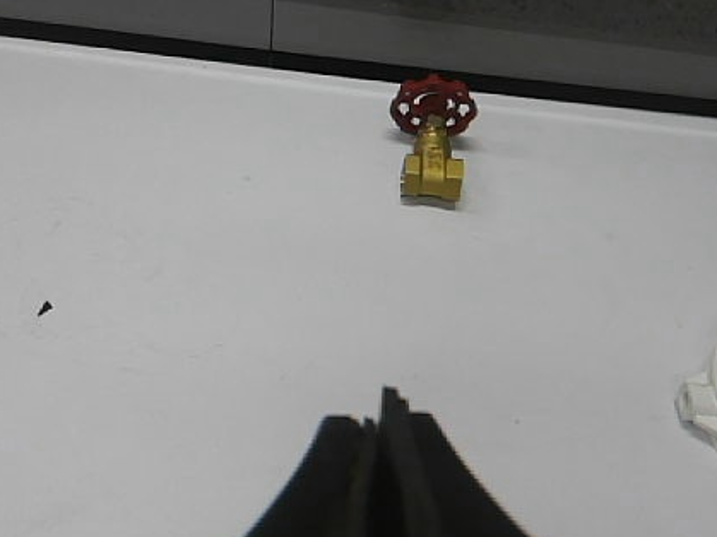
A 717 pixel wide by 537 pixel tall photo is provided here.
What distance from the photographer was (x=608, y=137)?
548mm

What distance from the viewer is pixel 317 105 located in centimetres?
54.5

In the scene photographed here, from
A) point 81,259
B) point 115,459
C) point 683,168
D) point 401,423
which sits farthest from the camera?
point 683,168

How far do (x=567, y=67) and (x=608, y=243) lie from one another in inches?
5.95

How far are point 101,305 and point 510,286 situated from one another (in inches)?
8.24

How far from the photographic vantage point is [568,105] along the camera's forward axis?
57.1cm

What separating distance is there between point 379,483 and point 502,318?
324 mm

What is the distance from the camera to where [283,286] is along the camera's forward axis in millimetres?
432

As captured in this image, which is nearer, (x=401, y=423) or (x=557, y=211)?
(x=401, y=423)

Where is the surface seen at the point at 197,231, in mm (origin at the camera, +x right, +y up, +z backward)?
(-87, 20, -454)

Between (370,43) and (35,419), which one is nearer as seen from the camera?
(35,419)

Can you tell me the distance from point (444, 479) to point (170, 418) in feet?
0.952

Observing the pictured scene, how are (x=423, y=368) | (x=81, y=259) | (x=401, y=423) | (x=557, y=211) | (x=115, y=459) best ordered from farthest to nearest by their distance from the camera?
(x=557, y=211) → (x=81, y=259) → (x=423, y=368) → (x=115, y=459) → (x=401, y=423)

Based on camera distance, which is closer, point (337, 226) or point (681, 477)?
point (681, 477)

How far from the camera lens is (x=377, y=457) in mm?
116

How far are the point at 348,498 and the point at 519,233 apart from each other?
15.58 inches

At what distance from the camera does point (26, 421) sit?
36.3 centimetres

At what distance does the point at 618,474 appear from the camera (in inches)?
14.58

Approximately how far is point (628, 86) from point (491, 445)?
311 millimetres

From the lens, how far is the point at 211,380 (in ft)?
1.269

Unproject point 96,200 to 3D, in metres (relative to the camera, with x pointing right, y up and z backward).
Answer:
(-0.143, 0.037, -0.463)

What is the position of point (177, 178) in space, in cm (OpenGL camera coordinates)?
(-10.4, 5.1, -48.2)

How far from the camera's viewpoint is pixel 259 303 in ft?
1.387
